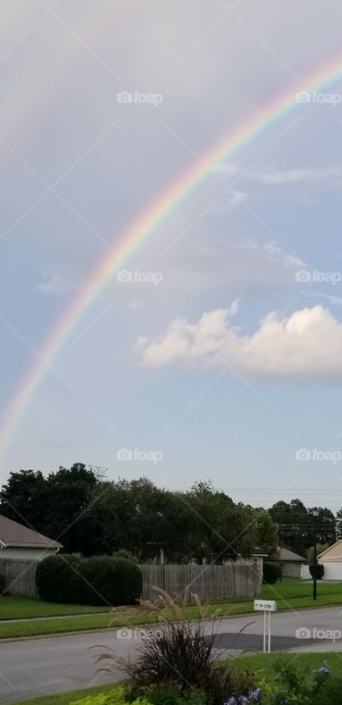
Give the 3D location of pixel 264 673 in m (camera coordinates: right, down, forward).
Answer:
(1.14, 3.92, 10.92)

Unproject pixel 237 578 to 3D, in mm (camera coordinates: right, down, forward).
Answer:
(3283, 11144, 44146)

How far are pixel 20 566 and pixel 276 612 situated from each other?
12852 millimetres

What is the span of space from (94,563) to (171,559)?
55.0 ft

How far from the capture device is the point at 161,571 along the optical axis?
39912 mm

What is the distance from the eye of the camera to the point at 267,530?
64300 mm

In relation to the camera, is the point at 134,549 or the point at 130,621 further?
the point at 134,549

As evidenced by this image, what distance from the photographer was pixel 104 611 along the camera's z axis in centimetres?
3413

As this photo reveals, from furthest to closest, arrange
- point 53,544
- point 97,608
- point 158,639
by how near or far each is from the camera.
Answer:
point 53,544 > point 97,608 > point 158,639

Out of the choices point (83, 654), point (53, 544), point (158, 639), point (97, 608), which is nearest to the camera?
point (158, 639)

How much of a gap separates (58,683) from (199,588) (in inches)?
1081

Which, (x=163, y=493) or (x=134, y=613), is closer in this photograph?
(x=134, y=613)

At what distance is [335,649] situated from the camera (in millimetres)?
19252

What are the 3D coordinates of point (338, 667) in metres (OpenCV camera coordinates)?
(2.71, 5.10, 14.50)

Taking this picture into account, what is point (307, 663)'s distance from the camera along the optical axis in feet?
49.3

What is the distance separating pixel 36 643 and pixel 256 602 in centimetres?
746

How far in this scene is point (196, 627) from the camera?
28.4ft

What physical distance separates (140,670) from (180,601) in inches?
34.8

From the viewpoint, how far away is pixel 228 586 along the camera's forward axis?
43.4 meters

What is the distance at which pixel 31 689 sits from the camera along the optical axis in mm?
13381

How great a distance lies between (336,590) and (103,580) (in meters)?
25.5

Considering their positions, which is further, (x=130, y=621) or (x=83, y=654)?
(x=83, y=654)

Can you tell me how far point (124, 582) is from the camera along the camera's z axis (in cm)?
3791
